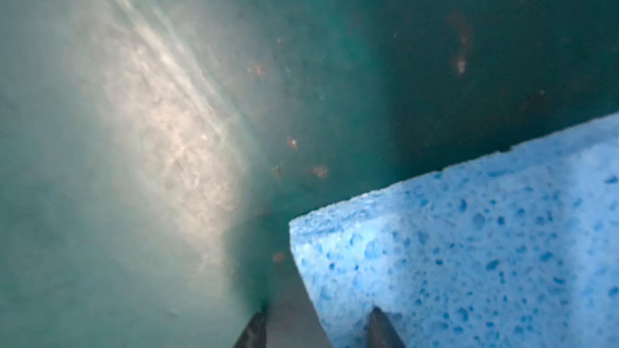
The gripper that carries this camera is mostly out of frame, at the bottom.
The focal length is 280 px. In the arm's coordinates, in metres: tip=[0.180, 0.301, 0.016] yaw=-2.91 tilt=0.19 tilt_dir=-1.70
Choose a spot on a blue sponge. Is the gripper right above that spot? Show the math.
Blue sponge: at (526, 259)
Where the gripper would land: (306, 312)
Offset right in the image ≈ 0.069 m
Offset up in the image ≈ 0.025 m
Image right, in the arm's axes = (cos(yaw), sin(yaw)) = (cos(-2.91), sin(-2.91)) = (-0.973, -0.230)
Image up, in the arm's axes = (-sin(yaw), cos(yaw)) = (0.230, -0.973)
Move = offset right × image right + offset up × image up = 0.069 × (-0.973, -0.230) + 0.025 × (0.230, -0.973) = (-0.061, -0.040) m
Target = tip + move = (0.180, 0.301) + (-0.061, -0.040) = (0.119, 0.261) m
Distance to move = √((-0.061)² + (-0.040)²) = 0.073 m
Lined up (within 0.02 m)? 0.073 ≥ 0.02, so no
